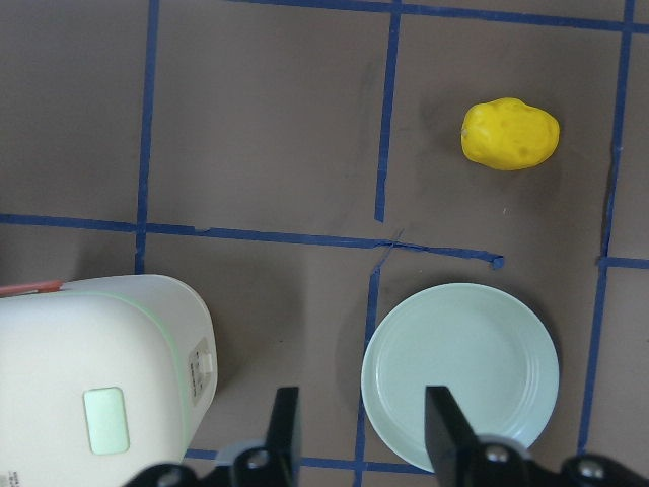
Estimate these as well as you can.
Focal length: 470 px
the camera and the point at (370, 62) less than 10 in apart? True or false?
False
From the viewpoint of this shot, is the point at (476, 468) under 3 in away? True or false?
False
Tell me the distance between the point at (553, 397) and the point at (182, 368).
~14.4 in
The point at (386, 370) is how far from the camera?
~18.8 in
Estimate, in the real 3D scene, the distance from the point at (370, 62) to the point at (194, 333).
~12.2 in
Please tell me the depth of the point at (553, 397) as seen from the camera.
~18.7 in
